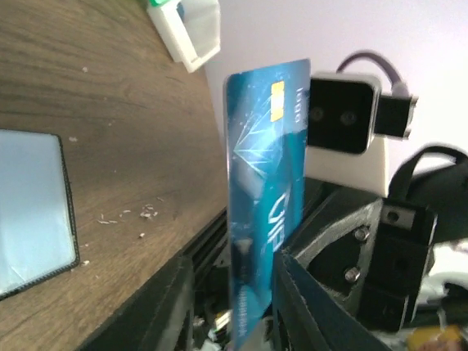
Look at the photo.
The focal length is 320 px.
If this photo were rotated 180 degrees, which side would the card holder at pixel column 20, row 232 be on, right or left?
right
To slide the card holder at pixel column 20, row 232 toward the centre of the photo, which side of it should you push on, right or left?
left
